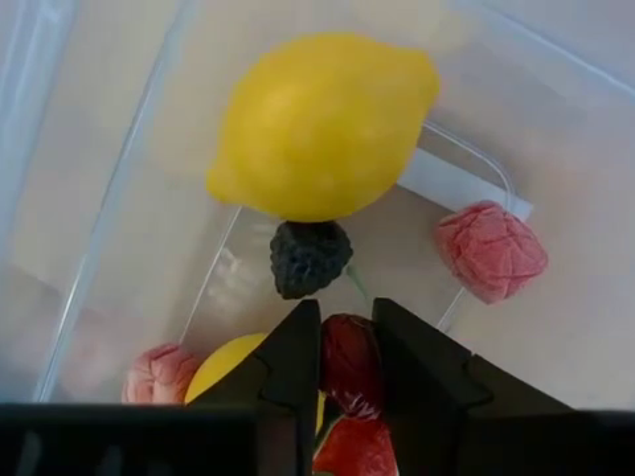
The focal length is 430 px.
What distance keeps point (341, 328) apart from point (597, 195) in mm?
96

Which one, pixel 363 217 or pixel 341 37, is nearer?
pixel 341 37

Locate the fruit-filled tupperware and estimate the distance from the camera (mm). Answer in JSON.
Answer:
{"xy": [25, 210], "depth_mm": 143}

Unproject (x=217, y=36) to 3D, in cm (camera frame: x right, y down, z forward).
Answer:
(-3.0, -6.0, 12.6)

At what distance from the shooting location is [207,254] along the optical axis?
0.144 meters

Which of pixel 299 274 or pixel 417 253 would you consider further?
pixel 417 253

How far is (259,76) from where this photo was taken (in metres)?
0.099

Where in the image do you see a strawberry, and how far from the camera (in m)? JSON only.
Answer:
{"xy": [351, 364], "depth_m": 0.089}

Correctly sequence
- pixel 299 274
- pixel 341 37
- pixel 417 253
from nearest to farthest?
pixel 341 37, pixel 299 274, pixel 417 253

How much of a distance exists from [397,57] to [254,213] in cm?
6.6

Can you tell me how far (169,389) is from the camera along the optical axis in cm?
13.1

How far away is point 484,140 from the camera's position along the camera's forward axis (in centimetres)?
13.2

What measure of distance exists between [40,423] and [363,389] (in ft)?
0.216

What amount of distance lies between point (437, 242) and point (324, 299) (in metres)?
0.042

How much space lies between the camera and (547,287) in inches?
5.68

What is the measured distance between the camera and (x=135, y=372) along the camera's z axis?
134 mm

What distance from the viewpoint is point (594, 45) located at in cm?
12.4

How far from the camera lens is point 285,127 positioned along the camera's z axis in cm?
9.5

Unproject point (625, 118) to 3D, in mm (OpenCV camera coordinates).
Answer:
(90, -35, 129)
